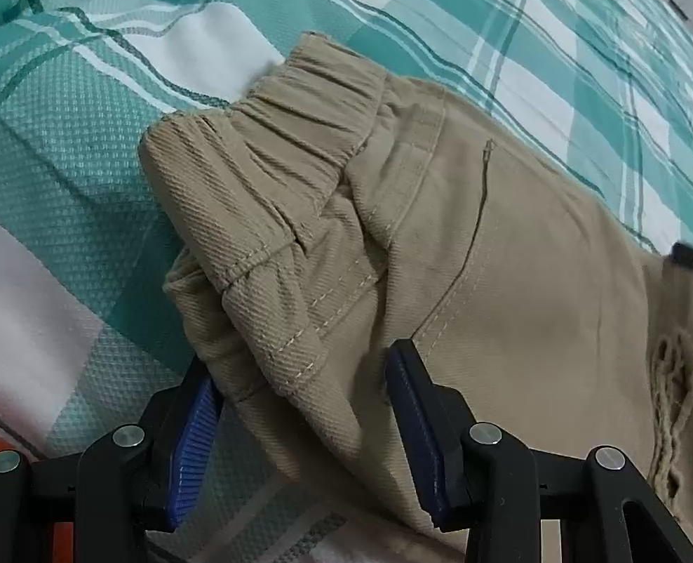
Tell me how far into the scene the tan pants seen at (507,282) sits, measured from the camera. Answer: Estimated at 15.4 cm.
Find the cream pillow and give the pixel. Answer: I don't see the cream pillow anywhere in the frame.
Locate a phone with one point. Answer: I can't answer that: there isn't a phone in the photo.
